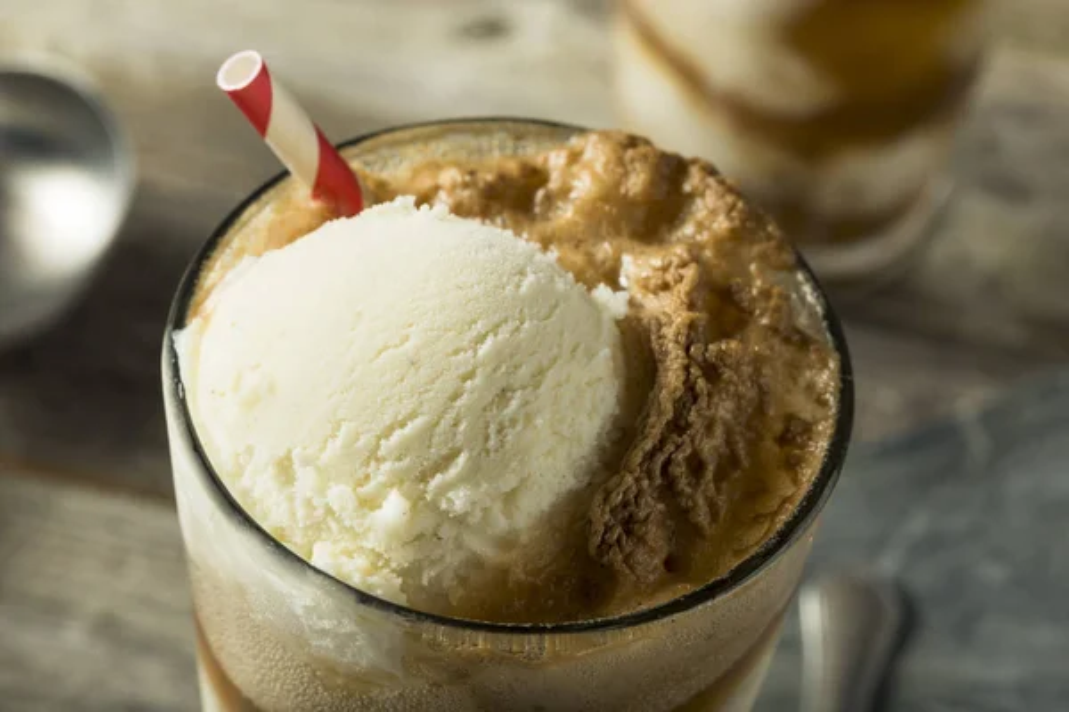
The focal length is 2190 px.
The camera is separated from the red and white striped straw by 0.28 metres.
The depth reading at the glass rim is 0.25 metres.
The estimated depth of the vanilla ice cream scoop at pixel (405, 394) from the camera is 0.26 metres.
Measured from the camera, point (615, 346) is 0.27 metres away.
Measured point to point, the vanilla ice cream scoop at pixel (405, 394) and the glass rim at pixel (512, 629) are 0.03 metres apart.
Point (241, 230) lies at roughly 0.29 metres from the camera.
